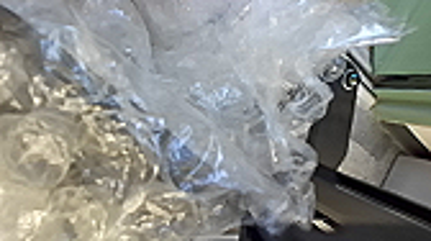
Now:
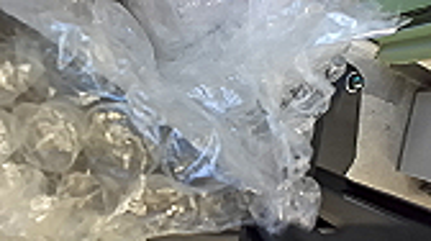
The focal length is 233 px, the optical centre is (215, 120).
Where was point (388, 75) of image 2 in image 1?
[377, 131]
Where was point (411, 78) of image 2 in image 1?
[396, 140]
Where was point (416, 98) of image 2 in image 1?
[396, 160]
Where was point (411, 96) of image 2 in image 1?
[392, 157]
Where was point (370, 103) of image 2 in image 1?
[355, 151]
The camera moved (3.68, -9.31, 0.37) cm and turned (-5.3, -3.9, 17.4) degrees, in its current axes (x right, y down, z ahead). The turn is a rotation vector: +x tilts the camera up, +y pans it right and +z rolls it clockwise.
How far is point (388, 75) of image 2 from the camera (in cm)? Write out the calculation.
In image 1: (377, 131)
Lens distortion: small
Corrected for the turn = (377, 131) rotated by (5.3, 3.9, -17.4) degrees = (396, 55)
Shift in y = 55 - 75 = -20 px
Pixels from centre = 55 - 120 = -65 px
Depth = (focal length * move down - pixels from centre * move ahead) / shift = (233 * (-9.31) - (-65) * 0.37) / (-20) = (-2169.23 - (-24.05)) / (-20) = -2145.18 / (-20) = 107.3 cm
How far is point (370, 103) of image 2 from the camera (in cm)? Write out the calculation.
In image 1: (355, 151)
Lens distortion: small
Corrected for the turn = (355, 151) rotated by (5.3, 3.9, -17.4) degrees = (377, 83)
Shift in y = 83 - 103 = -20 px
Pixels from centre = 83 - 120 = -37 px
Depth = (focal length * move down - pixels from centre * move ahead) / shift = (233 * (-9.31) - (-37) * 0.37) / (-20) = (-2169.23 - (-13.69)) / (-20) = -2155.54 / (-20) = 107.8 cm
